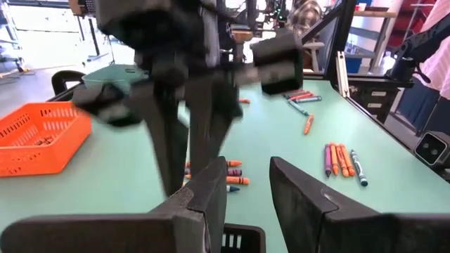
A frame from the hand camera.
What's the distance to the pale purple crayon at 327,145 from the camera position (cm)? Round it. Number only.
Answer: 42
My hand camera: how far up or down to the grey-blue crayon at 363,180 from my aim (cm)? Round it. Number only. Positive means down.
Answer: 14
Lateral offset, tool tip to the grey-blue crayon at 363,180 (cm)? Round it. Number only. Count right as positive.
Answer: 20
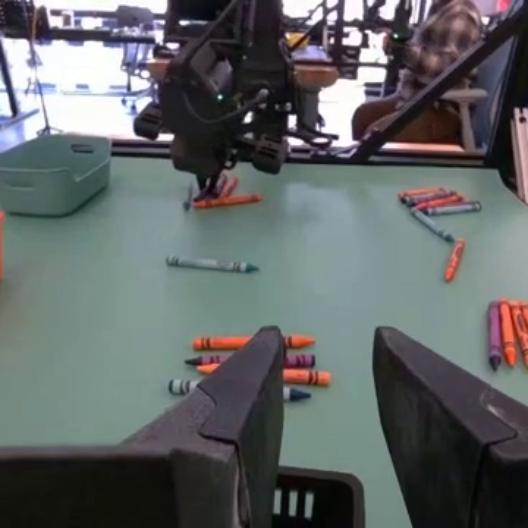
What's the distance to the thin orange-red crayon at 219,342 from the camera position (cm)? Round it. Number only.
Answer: 37
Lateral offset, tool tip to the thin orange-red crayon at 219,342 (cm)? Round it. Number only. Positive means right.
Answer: -6
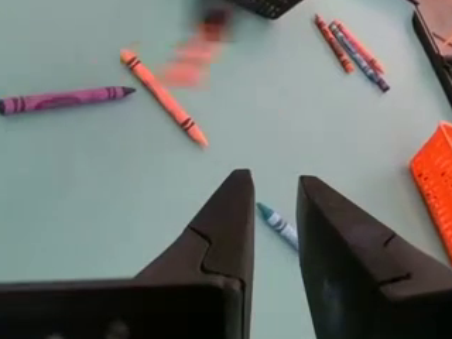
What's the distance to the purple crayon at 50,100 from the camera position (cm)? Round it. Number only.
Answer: 27
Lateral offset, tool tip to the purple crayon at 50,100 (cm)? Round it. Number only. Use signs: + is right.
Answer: -12
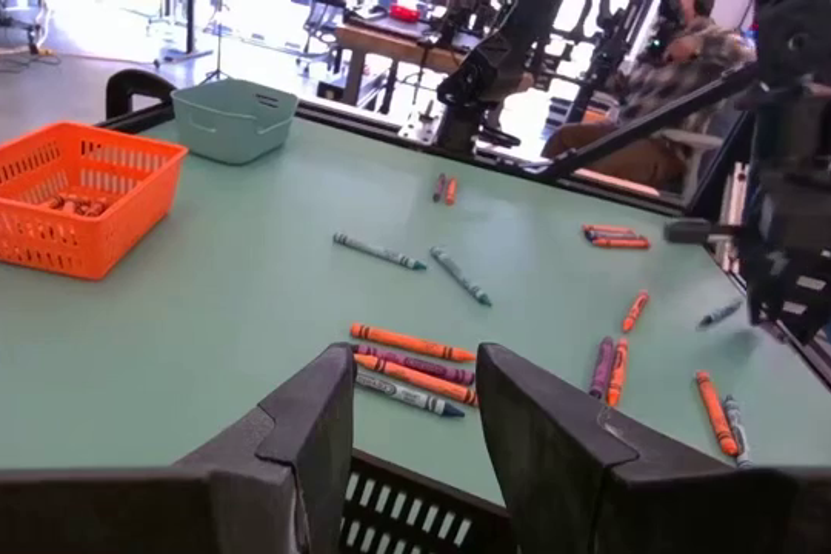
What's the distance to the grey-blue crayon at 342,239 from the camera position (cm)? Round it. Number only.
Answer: 48
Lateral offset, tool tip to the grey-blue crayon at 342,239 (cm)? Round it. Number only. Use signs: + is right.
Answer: -4
